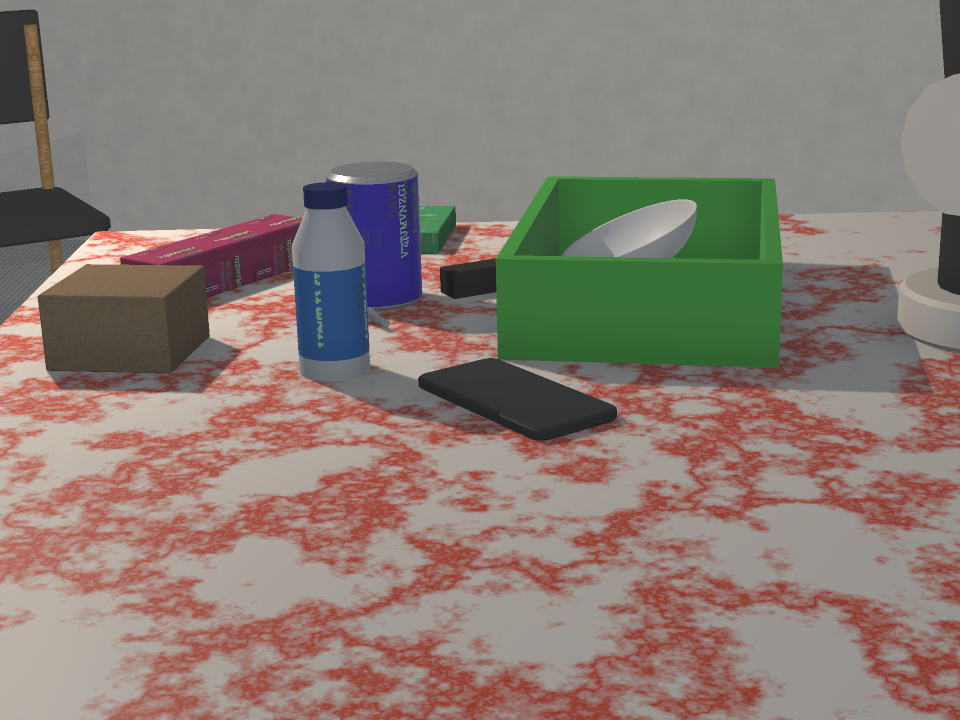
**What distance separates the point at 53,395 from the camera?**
The point at 53,395 sits about 1045 mm away.

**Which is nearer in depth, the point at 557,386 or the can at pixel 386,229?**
The point at 557,386 is the nearer one.

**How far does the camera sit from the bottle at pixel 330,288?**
Looks like 1038 mm.

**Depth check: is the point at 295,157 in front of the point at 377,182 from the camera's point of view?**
No.

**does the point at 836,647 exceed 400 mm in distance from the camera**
Yes.

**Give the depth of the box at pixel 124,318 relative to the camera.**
Maybe 1075 mm.

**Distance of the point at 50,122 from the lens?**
I'd estimate 4819 mm.

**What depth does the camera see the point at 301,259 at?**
About 1039 mm from the camera.

